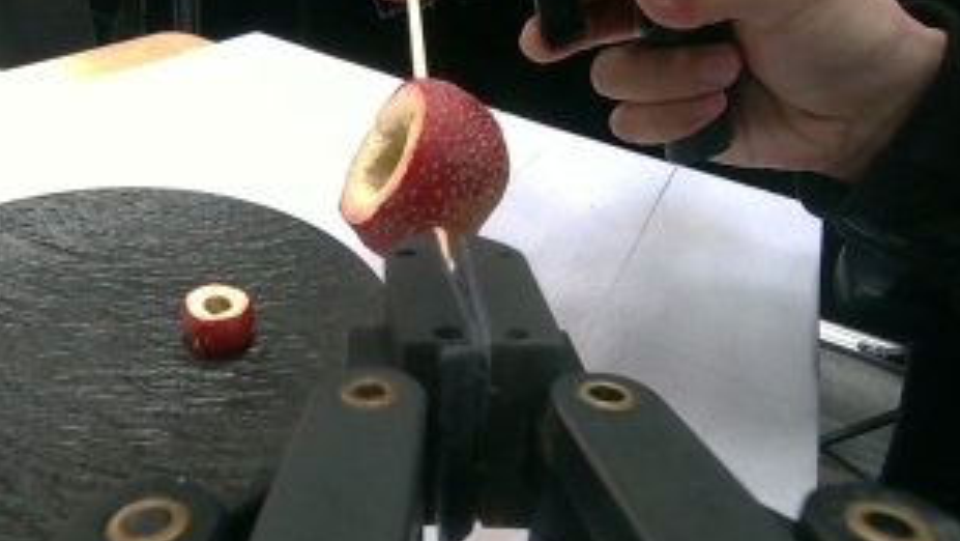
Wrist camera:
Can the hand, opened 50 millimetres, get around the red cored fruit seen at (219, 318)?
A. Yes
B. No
A
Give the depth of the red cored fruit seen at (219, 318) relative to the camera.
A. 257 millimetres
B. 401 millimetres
A
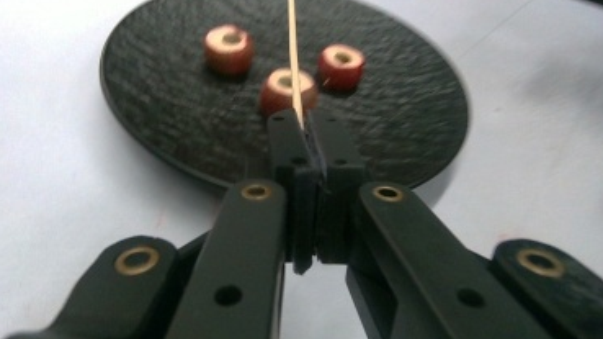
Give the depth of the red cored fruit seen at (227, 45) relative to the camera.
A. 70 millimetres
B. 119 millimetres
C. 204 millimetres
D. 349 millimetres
C
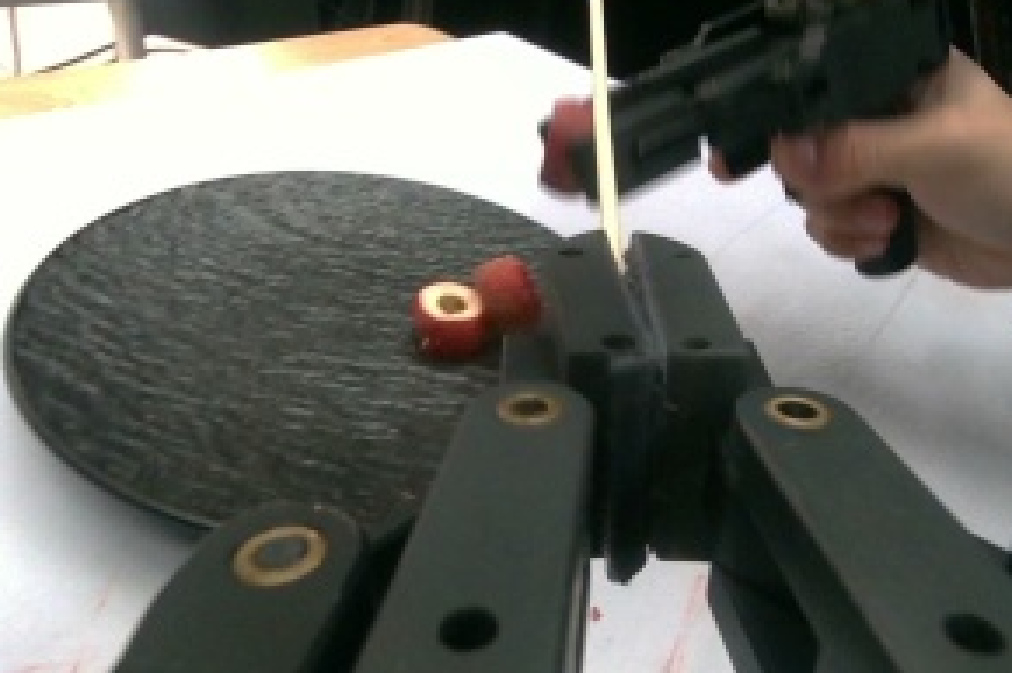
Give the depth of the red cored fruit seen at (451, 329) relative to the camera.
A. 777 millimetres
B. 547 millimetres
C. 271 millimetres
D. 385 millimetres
C
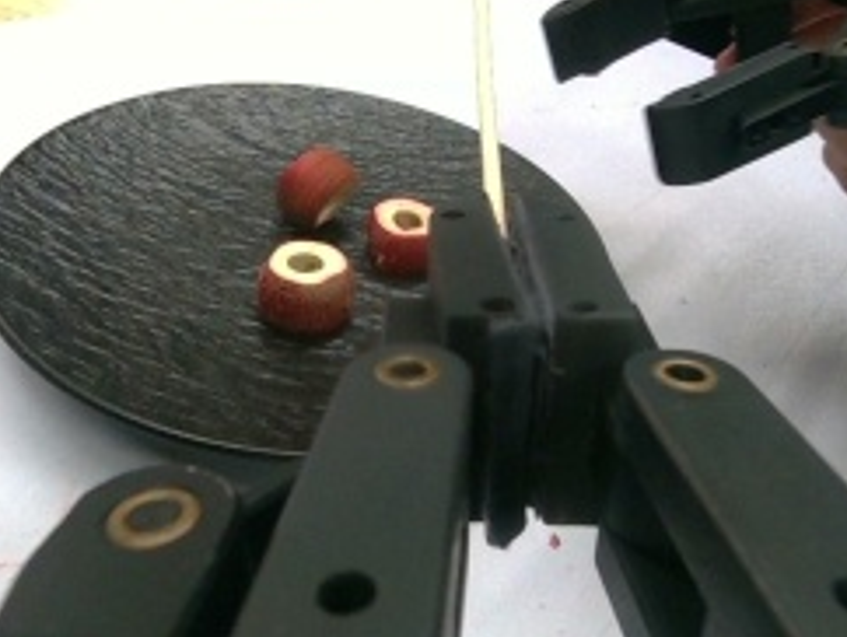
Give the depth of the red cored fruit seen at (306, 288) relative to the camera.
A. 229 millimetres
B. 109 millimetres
A
